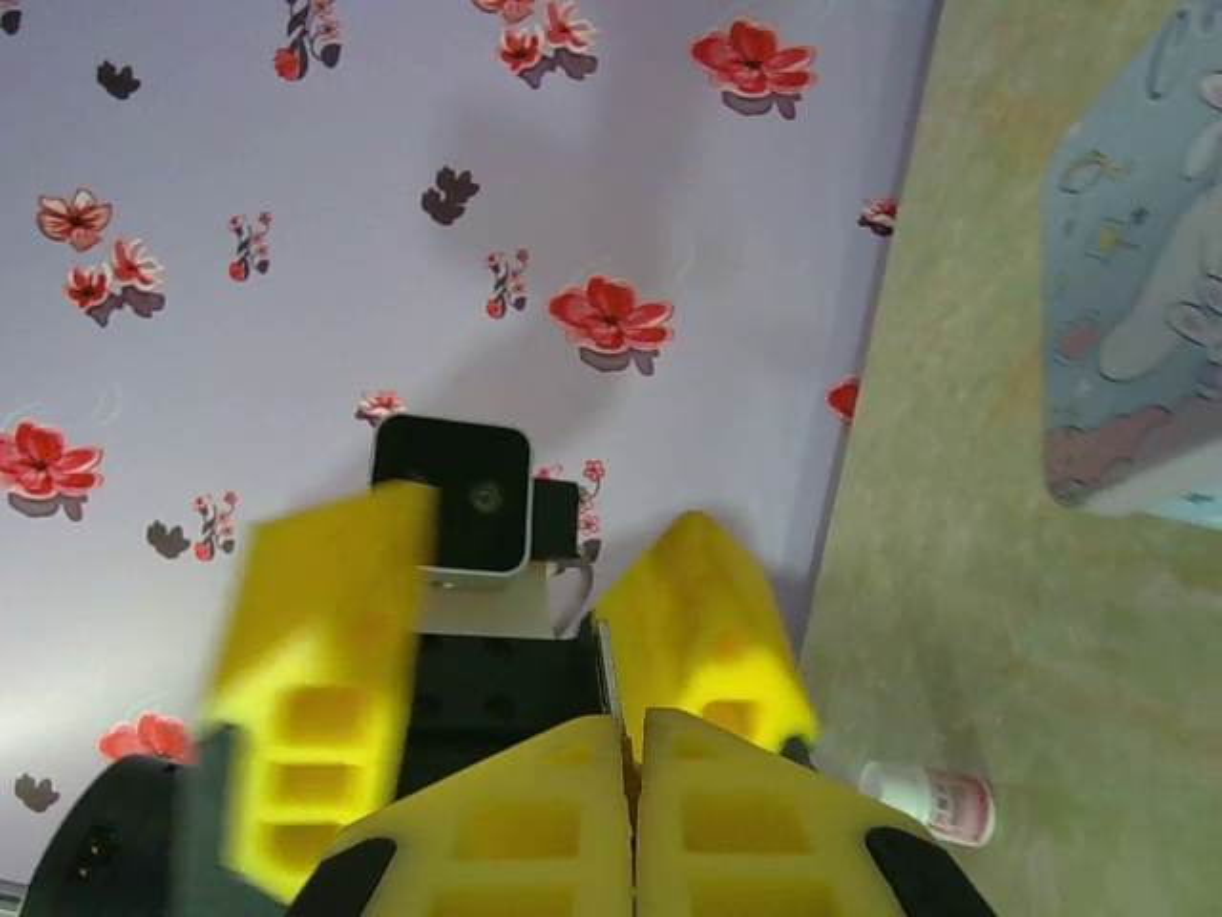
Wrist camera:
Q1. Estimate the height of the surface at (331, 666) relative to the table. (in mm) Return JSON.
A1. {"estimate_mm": 227}

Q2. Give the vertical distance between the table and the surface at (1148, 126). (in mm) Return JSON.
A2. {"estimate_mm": 75}

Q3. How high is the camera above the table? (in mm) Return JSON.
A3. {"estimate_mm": 200}

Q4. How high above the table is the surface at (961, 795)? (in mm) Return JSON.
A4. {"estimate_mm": 15}

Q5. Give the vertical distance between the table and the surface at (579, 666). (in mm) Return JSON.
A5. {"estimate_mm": 195}

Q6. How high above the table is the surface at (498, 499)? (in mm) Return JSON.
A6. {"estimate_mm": 224}

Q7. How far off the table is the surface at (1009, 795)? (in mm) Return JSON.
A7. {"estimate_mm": 0}

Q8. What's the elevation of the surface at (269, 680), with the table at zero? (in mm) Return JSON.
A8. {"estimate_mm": 233}

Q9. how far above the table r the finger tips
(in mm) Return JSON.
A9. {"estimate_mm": 189}

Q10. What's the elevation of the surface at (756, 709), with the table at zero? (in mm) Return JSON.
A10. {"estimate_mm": 169}

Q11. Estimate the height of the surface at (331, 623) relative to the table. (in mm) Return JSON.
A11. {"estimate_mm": 227}

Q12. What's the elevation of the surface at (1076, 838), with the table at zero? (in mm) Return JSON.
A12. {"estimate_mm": 0}

